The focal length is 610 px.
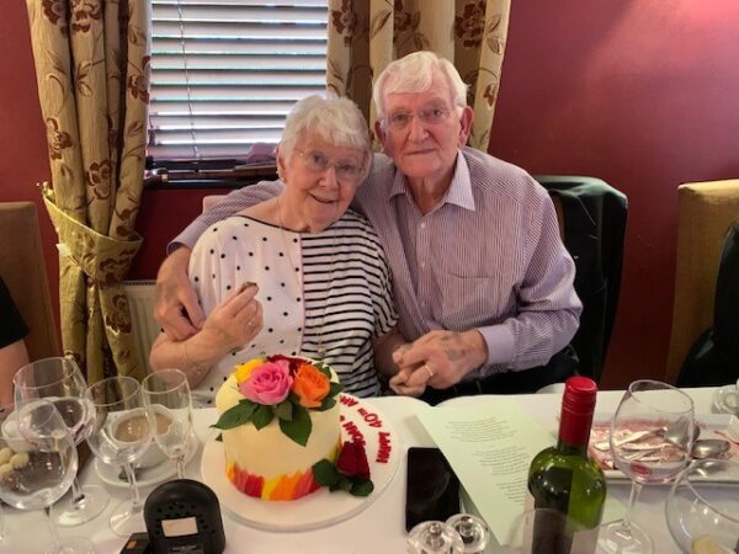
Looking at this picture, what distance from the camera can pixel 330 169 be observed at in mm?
1467

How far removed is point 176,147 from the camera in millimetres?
2184

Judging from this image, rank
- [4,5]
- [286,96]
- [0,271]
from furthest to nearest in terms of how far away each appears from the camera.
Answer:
[286,96] > [4,5] > [0,271]

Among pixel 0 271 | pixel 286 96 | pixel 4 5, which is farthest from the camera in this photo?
pixel 286 96

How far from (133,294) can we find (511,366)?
1.30 metres

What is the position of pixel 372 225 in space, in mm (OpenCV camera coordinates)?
(8, -136, 1618)

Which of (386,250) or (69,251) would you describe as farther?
(69,251)

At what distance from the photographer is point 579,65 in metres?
2.09

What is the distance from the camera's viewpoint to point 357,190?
1666mm

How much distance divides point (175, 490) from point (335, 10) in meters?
1.48

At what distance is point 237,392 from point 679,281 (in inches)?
55.2

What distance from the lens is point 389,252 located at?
1590 millimetres

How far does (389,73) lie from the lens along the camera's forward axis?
59.0 inches

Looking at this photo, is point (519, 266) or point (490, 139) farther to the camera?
point (490, 139)

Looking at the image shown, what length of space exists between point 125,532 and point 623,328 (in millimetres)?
2144

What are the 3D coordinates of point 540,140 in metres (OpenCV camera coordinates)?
(0.61, -0.49, 2.17)

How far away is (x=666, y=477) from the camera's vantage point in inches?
33.6

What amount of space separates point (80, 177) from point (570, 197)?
1.49m

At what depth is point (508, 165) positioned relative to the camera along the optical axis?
5.36ft

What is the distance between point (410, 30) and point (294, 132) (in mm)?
669

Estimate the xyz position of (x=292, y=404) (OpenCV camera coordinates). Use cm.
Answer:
(-11, 19, 90)

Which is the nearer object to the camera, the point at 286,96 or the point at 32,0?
the point at 32,0

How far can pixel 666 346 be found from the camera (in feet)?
8.34
